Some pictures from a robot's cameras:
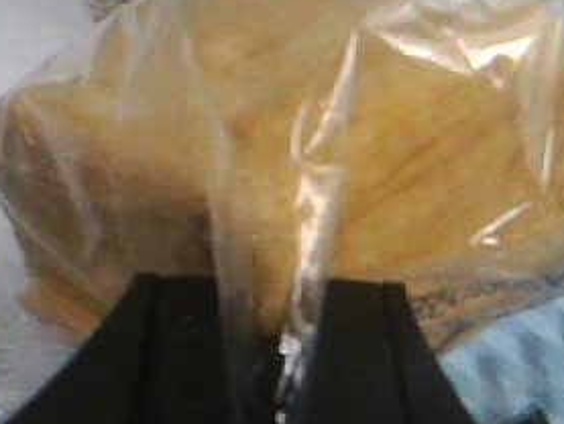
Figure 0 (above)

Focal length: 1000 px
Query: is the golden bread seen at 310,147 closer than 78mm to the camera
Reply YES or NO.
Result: NO
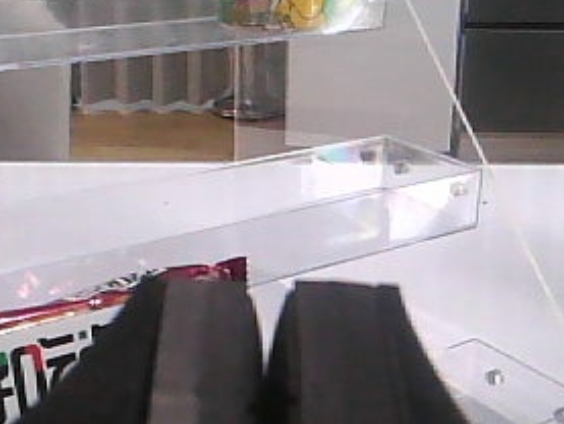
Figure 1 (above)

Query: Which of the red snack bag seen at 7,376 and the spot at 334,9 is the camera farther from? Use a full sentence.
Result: Measured from the camera, the farther of the red snack bag seen at 7,376 and the spot at 334,9 is the spot at 334,9.
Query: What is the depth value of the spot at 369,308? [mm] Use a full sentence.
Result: The z-distance from the camera to the spot at 369,308 is 107mm.
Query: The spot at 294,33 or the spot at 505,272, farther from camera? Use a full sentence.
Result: Measured from the camera, the farther of the spot at 294,33 and the spot at 505,272 is the spot at 505,272.
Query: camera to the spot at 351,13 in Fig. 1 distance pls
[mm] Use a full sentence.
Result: The range from the camera to the spot at 351,13 in Fig. 1 is 535mm.
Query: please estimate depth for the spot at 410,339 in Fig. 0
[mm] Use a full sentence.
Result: The z-distance from the camera to the spot at 410,339 in Fig. 0 is 105mm.
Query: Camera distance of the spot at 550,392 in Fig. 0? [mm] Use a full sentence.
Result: The distance from the camera to the spot at 550,392 in Fig. 0 is 430mm.
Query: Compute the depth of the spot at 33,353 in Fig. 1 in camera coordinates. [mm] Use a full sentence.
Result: The depth at the spot at 33,353 in Fig. 1 is 342mm.
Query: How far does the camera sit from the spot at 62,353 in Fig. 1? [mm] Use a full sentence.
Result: The spot at 62,353 in Fig. 1 sits 348mm from the camera.
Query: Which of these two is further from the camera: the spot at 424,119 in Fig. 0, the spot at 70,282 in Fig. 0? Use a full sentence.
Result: In terms of distance to the camera, between the spot at 424,119 in Fig. 0 and the spot at 70,282 in Fig. 0 the larger belongs to the spot at 70,282 in Fig. 0.
